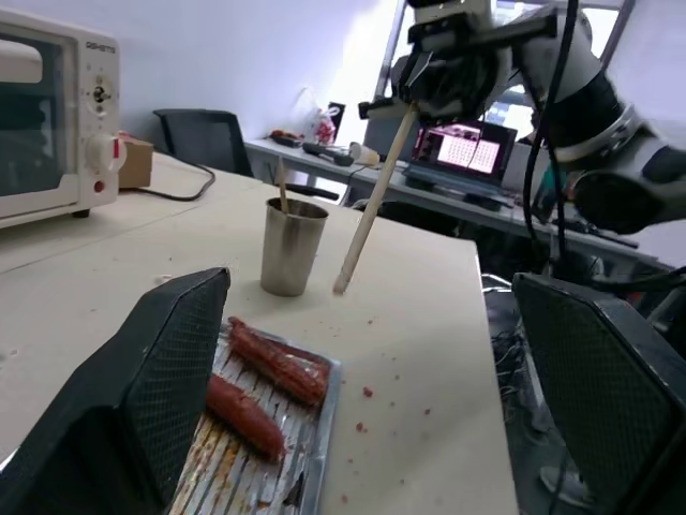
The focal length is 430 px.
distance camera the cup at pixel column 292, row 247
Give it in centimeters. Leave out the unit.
40.9
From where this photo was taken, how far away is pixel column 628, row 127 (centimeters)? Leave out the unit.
33.5
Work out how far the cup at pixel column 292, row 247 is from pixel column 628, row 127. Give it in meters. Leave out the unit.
0.303
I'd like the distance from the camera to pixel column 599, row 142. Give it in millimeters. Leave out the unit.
340
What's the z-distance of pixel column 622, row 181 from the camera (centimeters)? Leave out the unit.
34.6
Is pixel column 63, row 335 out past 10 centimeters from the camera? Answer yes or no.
Yes.
